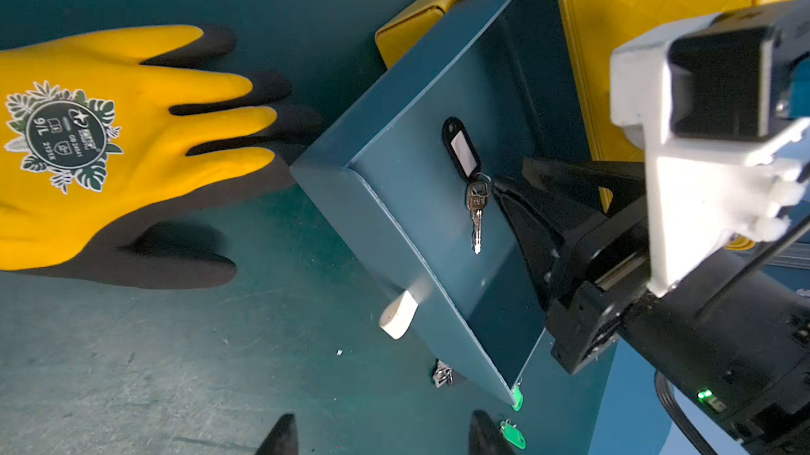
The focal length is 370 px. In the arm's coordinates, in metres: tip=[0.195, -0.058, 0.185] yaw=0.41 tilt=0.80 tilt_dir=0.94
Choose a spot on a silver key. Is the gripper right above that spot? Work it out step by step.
Silver key: at (477, 194)
Where the gripper would land: (207, 278)
Gap right in the picture ≈ 0.159 m
Gap up in the picture ≈ 0.038 m
Picture right, in the arm's axes = (cos(yaw), sin(yaw)) = (cos(0.41), sin(0.41)) = (0.917, 0.399)
Picture up, in the arm's axes = (-sin(yaw), cos(yaw)) = (-0.399, 0.917)
Move = gap right × picture right + gap up × picture up = 0.159 × (0.917, 0.399) + 0.038 × (-0.399, 0.917) = (0.131, 0.098) m
Target = tip + move = (0.195, -0.058) + (0.131, 0.098) = (0.326, 0.040) m
Length of the move = √(0.131² + 0.098²) = 0.164 m
Lined up (within 0.02 m)? 0.164 ≥ 0.02, so no
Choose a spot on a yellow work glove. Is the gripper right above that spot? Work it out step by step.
Yellow work glove: at (32, 153)
Where the gripper would land: (207, 278)
Gap right in the picture ≈ -0.067 m
Gap up in the picture ≈ 0.064 m
Picture right, in the arm's axes = (cos(yaw), sin(yaw)) = (cos(0.41), sin(0.41)) = (0.917, 0.399)
Picture up, in the arm's axes = (-sin(yaw), cos(yaw)) = (-0.399, 0.917)
Move = gap right × picture right + gap up × picture up = -0.067 × (0.917, 0.399) + 0.064 × (-0.399, 0.917) = (-0.087, 0.032) m
Target = tip + move = (0.195, -0.058) + (-0.087, 0.032) = (0.108, -0.026) m
Length of the move = √((-0.087)² + 0.032²) = 0.093 m
Lined up (within 0.02 m)? 0.093 ≥ 0.02, so no
